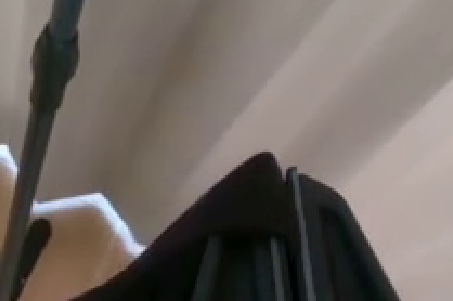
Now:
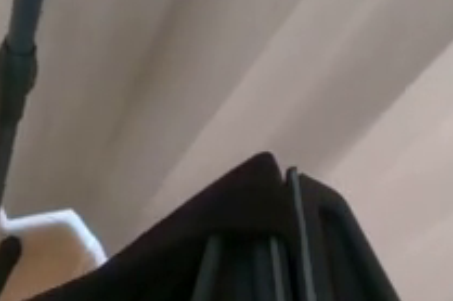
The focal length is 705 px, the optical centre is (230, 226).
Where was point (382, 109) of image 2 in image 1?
[422, 98]
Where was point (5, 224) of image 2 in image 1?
[36, 207]
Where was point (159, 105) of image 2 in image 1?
[191, 90]
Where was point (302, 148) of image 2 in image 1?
[337, 136]
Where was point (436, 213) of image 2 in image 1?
out of view
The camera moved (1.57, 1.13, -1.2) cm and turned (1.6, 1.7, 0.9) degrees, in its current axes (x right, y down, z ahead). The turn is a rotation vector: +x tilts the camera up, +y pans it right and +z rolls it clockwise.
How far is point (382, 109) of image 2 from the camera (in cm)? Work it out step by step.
In image 1: (422, 98)
Lens distortion: small
Without the rotation = (422, 98) rotated by (-1.6, -1.7, -0.9) degrees = (397, 116)
Parallax in x = 397 - 382 = 15 px
Pixels from centre = 397 - 230 = 167 px
Depth = (focal length × move right - pixels from centre × move ahead) / parallax = (705 × 1.57 - 167 × (-1.2)) / 15 = (1106.85 - (-200.4)) / 15 = 1307.25 / 15 = 87.2 cm
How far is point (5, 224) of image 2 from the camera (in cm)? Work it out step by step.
In image 1: (36, 207)
Lens distortion: small
Without the rotation = (36, 207) rotated by (-1.6, -1.7, -0.9) degrees = (13, 230)
Parallax in x = 13 - 5 = 8 px, too small to triangulate
Depth ≈ 138.8 cm
